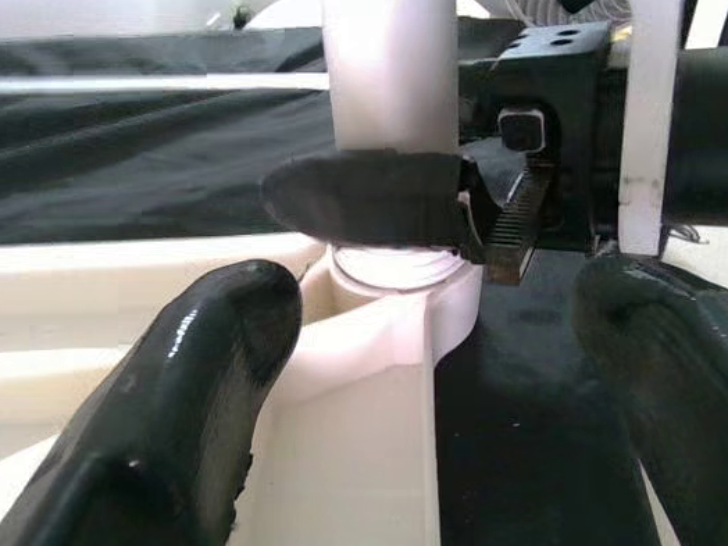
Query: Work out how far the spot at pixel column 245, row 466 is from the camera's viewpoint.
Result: 8.2 cm
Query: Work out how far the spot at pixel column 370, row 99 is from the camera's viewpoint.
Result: 14.6 cm
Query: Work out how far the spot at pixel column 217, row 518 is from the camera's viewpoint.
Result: 6.8 cm
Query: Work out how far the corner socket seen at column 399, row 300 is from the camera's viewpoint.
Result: 20.1 cm
